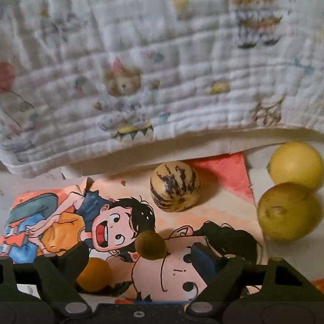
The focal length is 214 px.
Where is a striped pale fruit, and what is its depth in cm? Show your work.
Location: (175, 188)
Edges: (150, 188), (201, 184)
Size in the image = √((201 − 150)² + (188 − 184)²) = 51 px
Real size ≈ 5.1 cm
Depth = focal length × real size / size in the image = 214 × 5.1 / 51 = 21.4 cm
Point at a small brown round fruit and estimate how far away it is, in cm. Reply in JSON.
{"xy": [151, 245], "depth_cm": 19.1}
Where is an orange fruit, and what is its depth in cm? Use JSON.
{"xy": [94, 278], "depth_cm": 18.2}
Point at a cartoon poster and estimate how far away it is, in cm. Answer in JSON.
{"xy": [217, 223], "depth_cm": 20.2}
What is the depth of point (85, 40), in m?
0.13
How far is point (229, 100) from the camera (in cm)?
15.7
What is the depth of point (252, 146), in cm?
20.4
